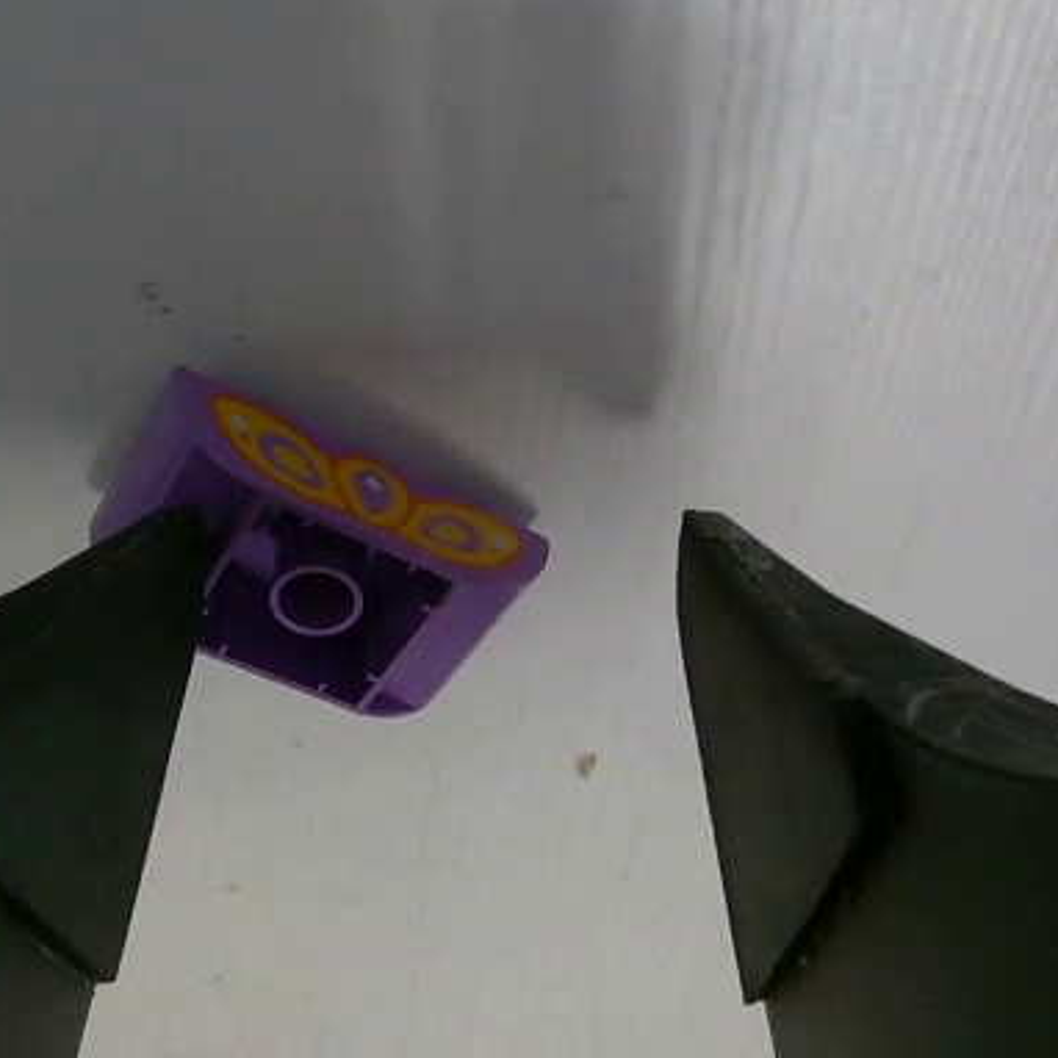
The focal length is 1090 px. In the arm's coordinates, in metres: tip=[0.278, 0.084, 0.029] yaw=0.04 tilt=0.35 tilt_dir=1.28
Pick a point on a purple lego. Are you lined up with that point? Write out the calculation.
Purple lego: at (358, 580)
Spot straight below the gripper: (435, 526)
Offset right in the image ~ -0.011 m
Offset up in the image ~ -0.009 m
Image right, in the arm's axes = (cos(yaw), sin(yaw)) = (cos(0.04), sin(0.04)) = (0.999, 0.040)
Image up, in the arm's axes = (-sin(yaw), cos(yaw)) = (-0.040, 0.999)
Move = offset right * image right + offset up * image up = -0.011 * (0.999, 0.040) + (-0.009) * (-0.040, 0.999) = (-0.011, -0.009) m
Goal = tip + move = (0.278, 0.084) + (-0.011, -0.009) = (0.267, 0.075) m
Length of the move = sqrt((-0.011)**2 + (-0.009)**2) = 0.014 m
Lined up (within 0.02 m)? 0.014 < 0.02, so yes
